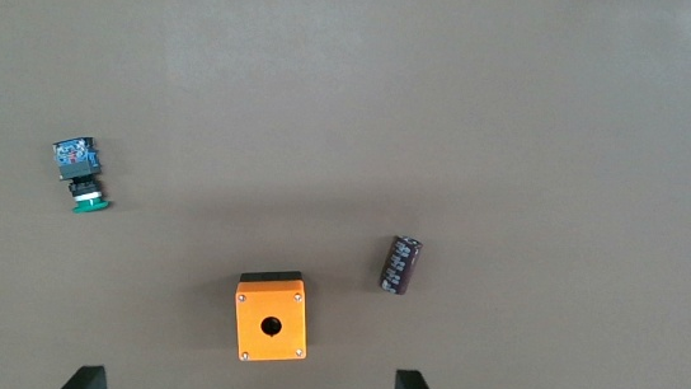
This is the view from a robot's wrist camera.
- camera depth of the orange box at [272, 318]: 53.1 centimeters
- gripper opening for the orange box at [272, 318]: 7.2 centimeters
